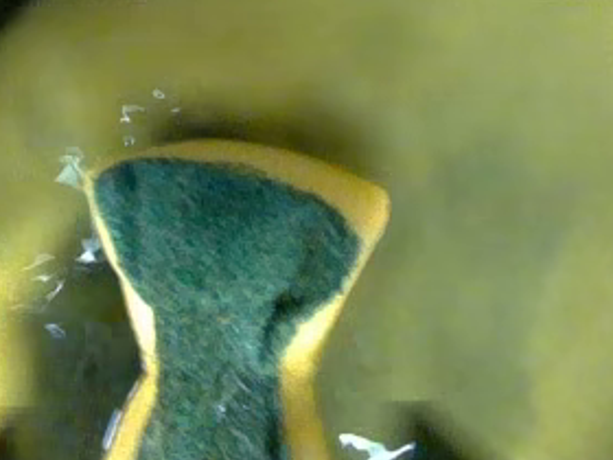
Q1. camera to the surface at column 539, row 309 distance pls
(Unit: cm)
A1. Maybe 15 centimeters.

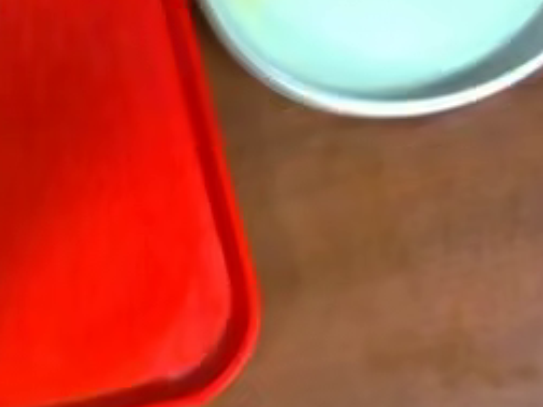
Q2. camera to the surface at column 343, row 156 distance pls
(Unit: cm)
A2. Maybe 35 centimeters.

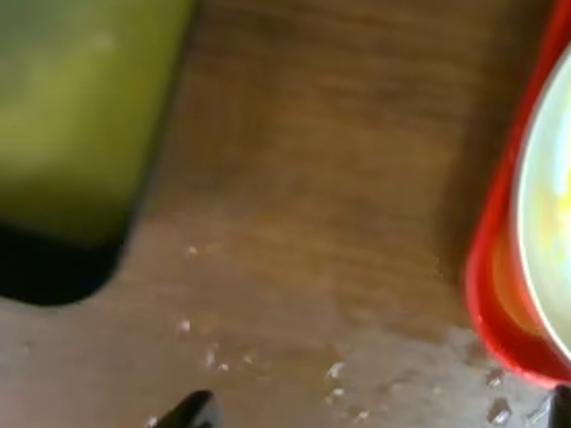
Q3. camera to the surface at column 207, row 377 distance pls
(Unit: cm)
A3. Maybe 28 centimeters.

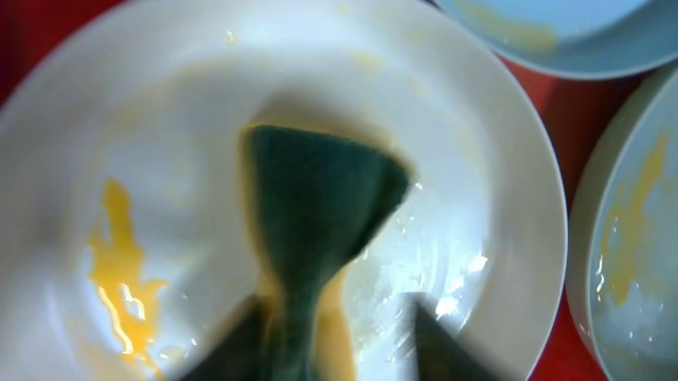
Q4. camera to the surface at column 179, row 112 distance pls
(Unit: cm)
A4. Maybe 11 centimeters.

